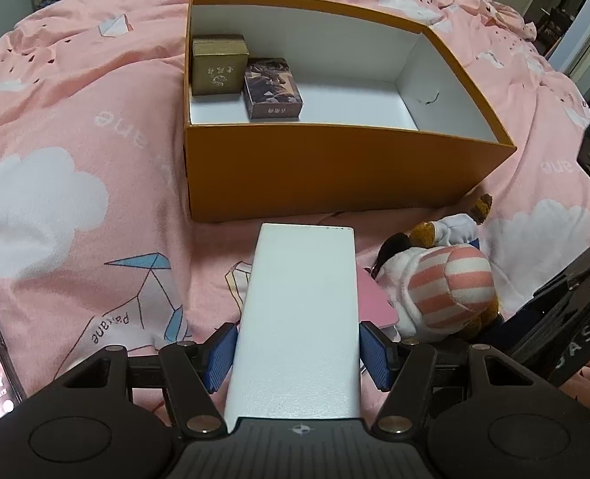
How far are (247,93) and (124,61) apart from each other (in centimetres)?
14.3

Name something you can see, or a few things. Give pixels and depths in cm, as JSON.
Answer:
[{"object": "orange box", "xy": [334, 174], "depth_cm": 24.2}, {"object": "long white box", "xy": [301, 322], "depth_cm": 13.4}, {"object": "gold box", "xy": [219, 67], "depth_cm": 30.1}, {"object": "dark picture card box", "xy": [273, 89], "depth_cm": 33.1}]

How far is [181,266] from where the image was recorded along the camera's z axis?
0.226 m

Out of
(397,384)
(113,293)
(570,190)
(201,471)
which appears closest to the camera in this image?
(201,471)

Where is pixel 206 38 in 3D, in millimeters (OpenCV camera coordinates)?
(-97, -219, 295)

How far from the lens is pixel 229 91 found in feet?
1.102

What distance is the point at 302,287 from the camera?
0.491 feet

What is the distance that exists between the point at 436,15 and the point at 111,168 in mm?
857

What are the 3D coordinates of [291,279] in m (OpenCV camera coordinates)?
(-0.001, 0.019, 0.153)

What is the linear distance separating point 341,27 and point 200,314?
1.129 feet

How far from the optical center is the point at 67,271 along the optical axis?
13.9cm

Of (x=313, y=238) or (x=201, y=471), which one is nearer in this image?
(x=201, y=471)

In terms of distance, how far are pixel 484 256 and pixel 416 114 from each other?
272 millimetres

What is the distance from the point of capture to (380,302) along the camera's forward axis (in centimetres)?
21.8

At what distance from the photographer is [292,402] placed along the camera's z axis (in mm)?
109

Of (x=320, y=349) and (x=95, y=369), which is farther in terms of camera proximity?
(x=320, y=349)

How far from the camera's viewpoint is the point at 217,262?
25.4 centimetres

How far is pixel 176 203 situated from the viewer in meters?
0.234
